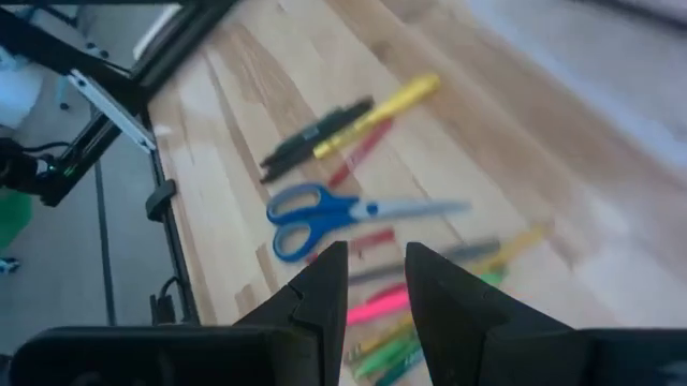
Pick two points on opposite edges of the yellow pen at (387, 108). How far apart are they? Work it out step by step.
True size ~ 13.7 cm
Edges: (315, 157), (437, 76)
Size in the image = sqrt((437 - 315)**2 + (157 - 76)**2) = 146 px
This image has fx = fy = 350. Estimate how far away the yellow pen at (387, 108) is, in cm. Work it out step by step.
Depth = focal length * true size / size in the image = 350 * 13.7 / 146 = 32.8 cm
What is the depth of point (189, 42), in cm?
55.3
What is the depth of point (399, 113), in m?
0.326
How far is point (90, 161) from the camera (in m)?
0.625
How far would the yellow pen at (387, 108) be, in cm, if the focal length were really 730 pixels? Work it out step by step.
Depth = focal length * true size / size in the image = 730 * 13.7 / 146 = 68.5 cm
